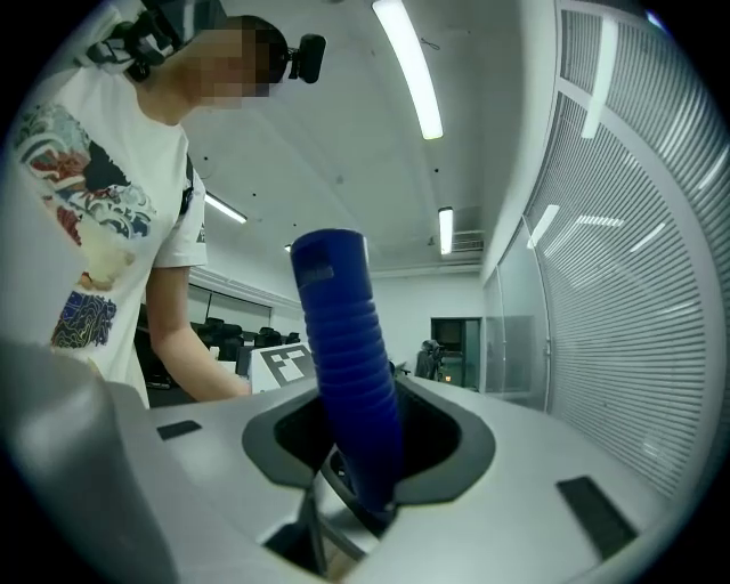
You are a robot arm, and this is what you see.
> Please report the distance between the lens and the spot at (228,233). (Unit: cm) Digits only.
346.0
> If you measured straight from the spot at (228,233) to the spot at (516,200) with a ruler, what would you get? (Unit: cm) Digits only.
553.7
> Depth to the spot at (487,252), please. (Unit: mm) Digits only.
3049
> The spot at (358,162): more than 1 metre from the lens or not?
yes
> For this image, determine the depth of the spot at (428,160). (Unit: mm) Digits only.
2215
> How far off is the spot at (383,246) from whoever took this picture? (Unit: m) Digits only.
4.576
